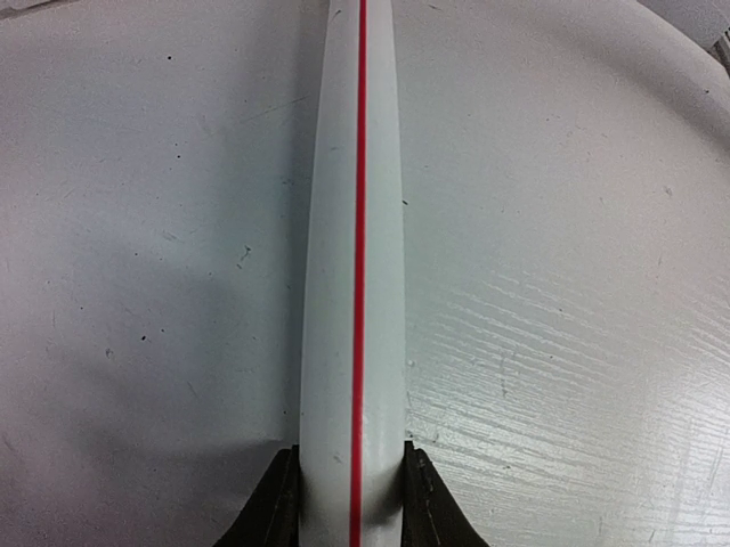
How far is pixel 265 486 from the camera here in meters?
0.071

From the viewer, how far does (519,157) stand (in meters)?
0.138

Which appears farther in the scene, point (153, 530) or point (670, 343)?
point (670, 343)

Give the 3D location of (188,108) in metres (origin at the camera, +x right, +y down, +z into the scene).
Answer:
(-0.063, -0.060, 0.130)

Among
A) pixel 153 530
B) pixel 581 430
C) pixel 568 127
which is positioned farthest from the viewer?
pixel 568 127

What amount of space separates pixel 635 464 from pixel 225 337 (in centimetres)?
15.0

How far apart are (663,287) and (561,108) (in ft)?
0.301

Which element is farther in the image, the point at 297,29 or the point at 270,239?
the point at 297,29

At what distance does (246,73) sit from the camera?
0.138m

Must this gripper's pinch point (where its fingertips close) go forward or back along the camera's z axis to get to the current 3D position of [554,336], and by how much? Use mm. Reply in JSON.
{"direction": "forward", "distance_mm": 23}

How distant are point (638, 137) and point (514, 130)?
0.266ft

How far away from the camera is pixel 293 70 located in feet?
0.462

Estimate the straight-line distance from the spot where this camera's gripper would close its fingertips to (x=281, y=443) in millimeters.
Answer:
22

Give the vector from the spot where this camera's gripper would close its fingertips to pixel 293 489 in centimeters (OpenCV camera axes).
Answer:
(-1.4, -0.3, -1.9)

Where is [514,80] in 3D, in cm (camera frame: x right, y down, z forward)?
(7.3, -8.5, 15.4)

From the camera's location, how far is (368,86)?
0.124 m

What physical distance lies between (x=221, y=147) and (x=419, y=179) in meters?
0.069

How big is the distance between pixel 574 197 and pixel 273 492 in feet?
0.469

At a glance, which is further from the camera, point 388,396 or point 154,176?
point 154,176

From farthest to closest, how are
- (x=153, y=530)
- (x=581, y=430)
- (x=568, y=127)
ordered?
(x=568, y=127) → (x=581, y=430) → (x=153, y=530)

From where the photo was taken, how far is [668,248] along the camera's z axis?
135mm

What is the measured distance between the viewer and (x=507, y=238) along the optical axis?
0.413 ft

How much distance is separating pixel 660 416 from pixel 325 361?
13.1 centimetres

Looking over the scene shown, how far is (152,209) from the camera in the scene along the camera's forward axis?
0.381 feet

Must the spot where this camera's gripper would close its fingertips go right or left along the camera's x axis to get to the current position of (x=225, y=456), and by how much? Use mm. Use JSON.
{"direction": "left", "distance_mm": 37}

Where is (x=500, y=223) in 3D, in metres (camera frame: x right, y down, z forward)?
(0.050, -0.015, 0.127)

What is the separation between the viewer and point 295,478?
7.9 centimetres
